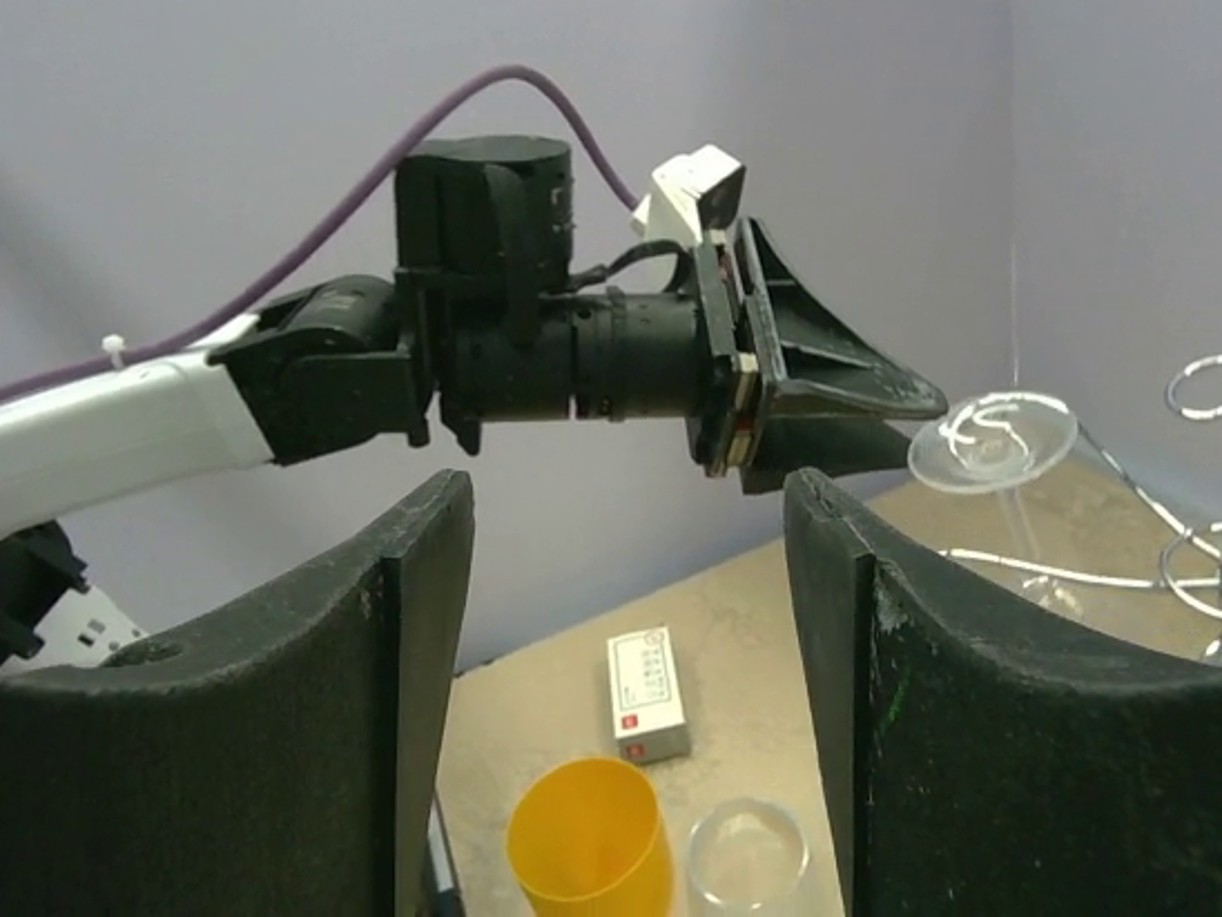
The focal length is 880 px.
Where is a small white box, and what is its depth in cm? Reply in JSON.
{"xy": [652, 728], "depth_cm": 67.1}
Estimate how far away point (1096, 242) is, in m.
0.84
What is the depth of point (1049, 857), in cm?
6.0
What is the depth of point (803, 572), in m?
0.13
